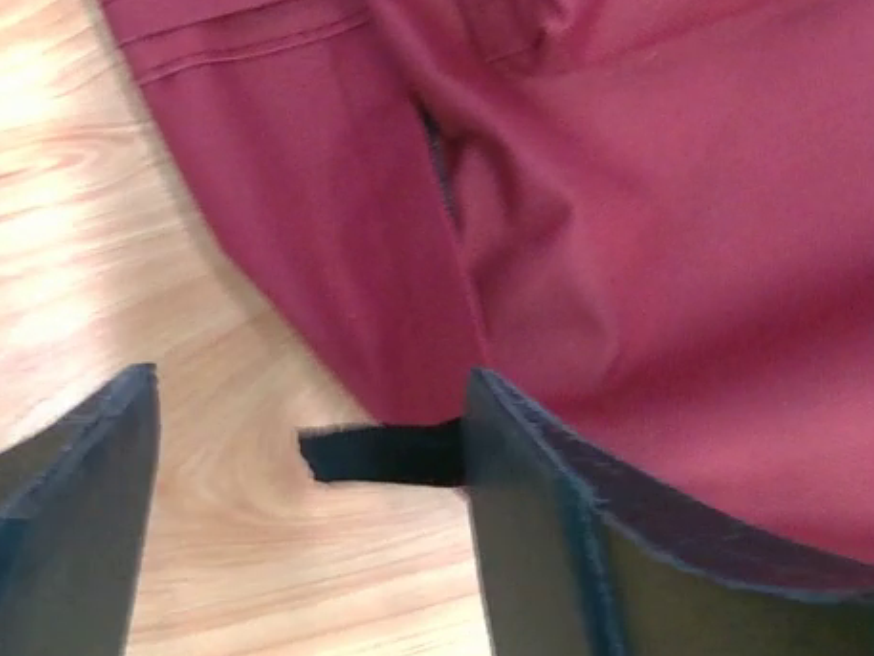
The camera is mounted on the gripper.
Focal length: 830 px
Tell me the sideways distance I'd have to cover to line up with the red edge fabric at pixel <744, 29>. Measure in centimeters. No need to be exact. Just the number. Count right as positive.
11
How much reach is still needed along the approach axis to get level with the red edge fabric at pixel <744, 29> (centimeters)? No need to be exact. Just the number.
10
